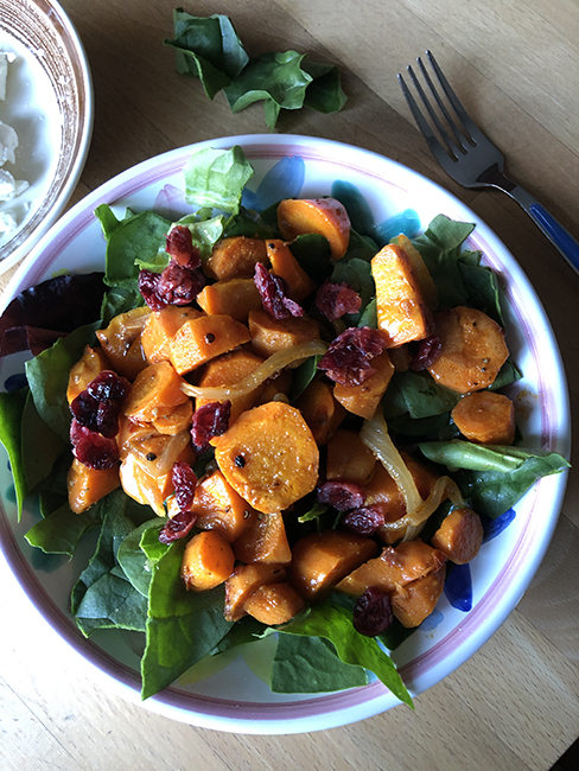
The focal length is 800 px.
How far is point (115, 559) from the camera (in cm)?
33.9
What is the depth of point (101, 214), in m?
0.332
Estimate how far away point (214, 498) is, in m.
0.313
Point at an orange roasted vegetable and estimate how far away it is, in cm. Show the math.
Location: (269, 457)
Edges: (254, 407), (286, 508)
Size in the image = √((286 - 254)² + (508 - 407)²) = 106 px
Actual size ≈ 4.1 cm
Depth = focal length · actual size / size in the image = 800 · 4.1 / 106 = 30.9 cm
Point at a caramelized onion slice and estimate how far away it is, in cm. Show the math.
Location: (259, 373)
Edges: (188, 395), (325, 344)
Size in the image = √((325 - 188)² + (395 - 344)²) = 146 px
Actual size ≈ 5.7 cm
Depth = focal length · actual size / size in the image = 800 · 5.7 / 146 = 31.2 cm
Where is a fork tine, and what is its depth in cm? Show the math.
Location: (422, 121)
Edges: (398, 76), (439, 158)
Size in the image = √((439 - 398)² + (158 - 76)²) = 92 px
Actual size ≈ 4.3 cm
Depth = focal length · actual size / size in the image = 800 · 4.3 / 92 = 37.4 cm
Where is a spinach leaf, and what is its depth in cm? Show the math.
Location: (178, 624)
Edges: (165, 687), (183, 541)
Size in the image = √((183 - 165)² + (687 - 541)²) = 147 px
Actual size ≈ 5.7 cm
Depth = focal length · actual size / size in the image = 800 · 5.7 / 147 = 31.0 cm
